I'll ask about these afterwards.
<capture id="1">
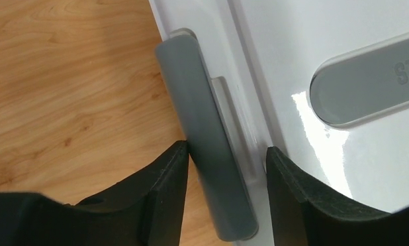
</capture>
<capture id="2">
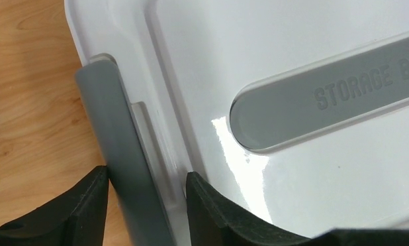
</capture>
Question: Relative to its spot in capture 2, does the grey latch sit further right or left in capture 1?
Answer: right

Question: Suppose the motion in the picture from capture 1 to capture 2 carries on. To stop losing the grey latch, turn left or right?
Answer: left

